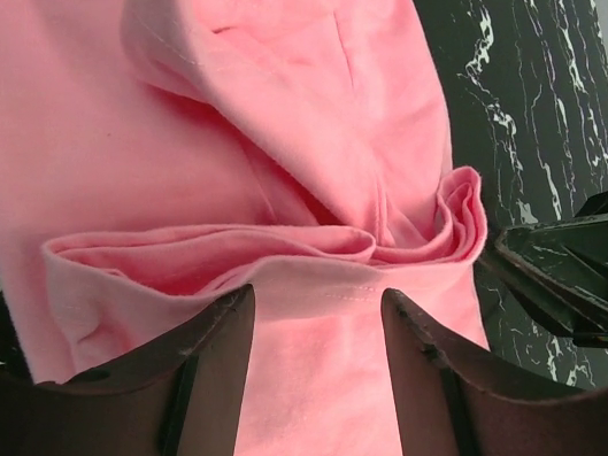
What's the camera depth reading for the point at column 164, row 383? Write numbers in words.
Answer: eight centimetres
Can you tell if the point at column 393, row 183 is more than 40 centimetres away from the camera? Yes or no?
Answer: no
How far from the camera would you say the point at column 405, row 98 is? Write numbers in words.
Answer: twenty-three centimetres
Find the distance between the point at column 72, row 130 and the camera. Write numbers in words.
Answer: fourteen centimetres
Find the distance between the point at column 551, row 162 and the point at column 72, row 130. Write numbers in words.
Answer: thirty-six centimetres
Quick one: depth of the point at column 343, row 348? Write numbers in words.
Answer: nineteen centimetres
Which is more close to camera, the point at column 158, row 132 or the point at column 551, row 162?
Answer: the point at column 158, row 132
